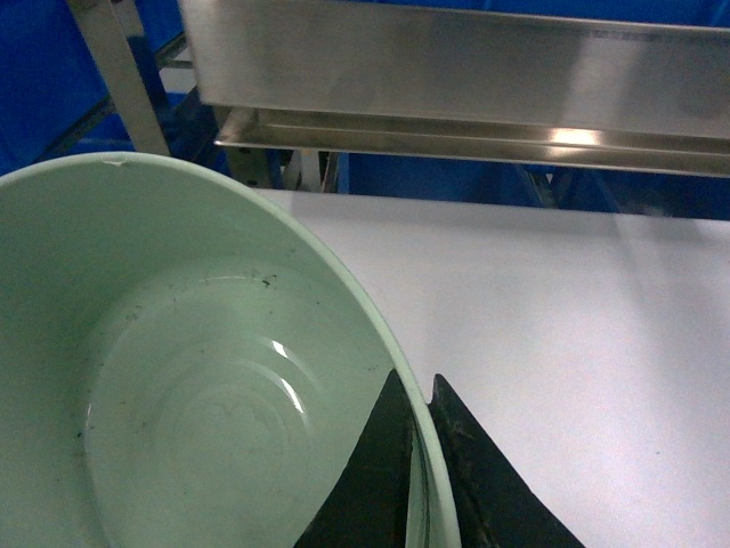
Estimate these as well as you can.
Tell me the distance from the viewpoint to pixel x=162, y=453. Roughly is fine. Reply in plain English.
The camera is 112 millimetres from pixel x=162, y=453.
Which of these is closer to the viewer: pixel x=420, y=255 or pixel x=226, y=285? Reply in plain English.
Closer: pixel x=226, y=285
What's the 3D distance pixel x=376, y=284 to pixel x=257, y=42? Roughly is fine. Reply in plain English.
I'd say 191 millimetres.
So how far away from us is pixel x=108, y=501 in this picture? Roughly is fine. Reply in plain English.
The camera is 113 millimetres from pixel x=108, y=501.
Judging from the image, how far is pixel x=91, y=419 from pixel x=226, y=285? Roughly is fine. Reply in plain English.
It comes to 51 millimetres.
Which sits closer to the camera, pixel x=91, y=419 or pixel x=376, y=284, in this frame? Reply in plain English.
The nearer one is pixel x=91, y=419.
